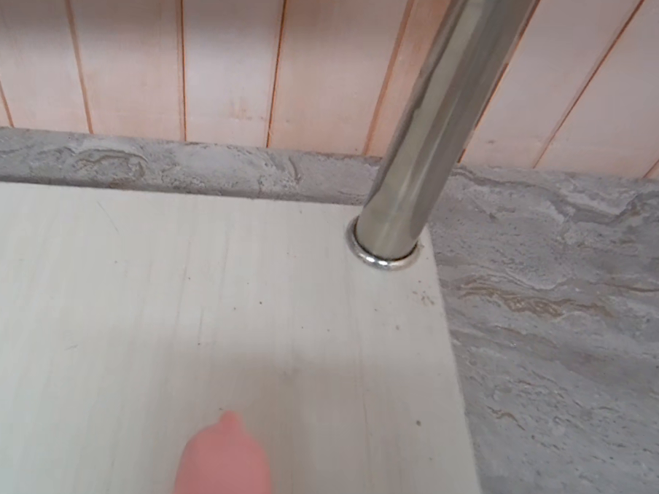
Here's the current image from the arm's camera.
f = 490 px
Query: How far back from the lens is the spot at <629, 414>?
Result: 28.7cm.
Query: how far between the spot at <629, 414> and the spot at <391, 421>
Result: 15.2cm.
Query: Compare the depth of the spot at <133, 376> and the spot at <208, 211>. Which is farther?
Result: The spot at <208, 211>.
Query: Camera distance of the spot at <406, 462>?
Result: 18.1cm.
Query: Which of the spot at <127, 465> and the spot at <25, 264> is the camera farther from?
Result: The spot at <25, 264>.
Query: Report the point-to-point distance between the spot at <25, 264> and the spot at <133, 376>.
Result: 7.6cm.
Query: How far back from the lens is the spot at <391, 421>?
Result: 18.8cm.
